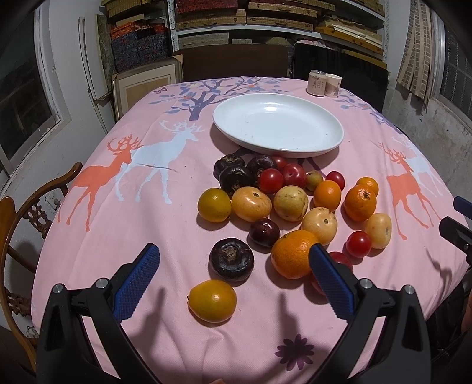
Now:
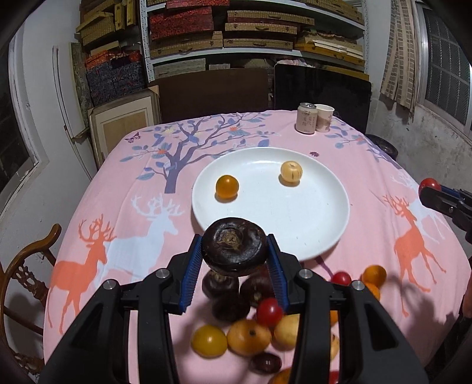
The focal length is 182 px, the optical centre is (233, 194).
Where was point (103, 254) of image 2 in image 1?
[129, 158]
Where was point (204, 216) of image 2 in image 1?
[223, 127]
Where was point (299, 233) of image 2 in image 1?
[299, 146]
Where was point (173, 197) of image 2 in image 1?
[196, 122]
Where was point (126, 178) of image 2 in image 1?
[154, 112]
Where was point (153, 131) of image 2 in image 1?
[179, 85]
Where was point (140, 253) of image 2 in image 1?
[163, 152]
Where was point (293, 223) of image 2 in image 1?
[295, 140]
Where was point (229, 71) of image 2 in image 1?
[250, 46]
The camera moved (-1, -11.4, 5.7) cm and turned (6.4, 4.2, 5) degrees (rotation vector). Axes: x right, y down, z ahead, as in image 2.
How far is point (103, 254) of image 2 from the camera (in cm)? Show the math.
In image 1: (129, 158)
Lens distortion: too large to triangulate
Depth by eye ≈ 22.6 cm
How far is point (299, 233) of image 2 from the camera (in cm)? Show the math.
In image 1: (299, 146)
Lens distortion: too large to triangulate
Depth by eye ≈ 25.0 cm
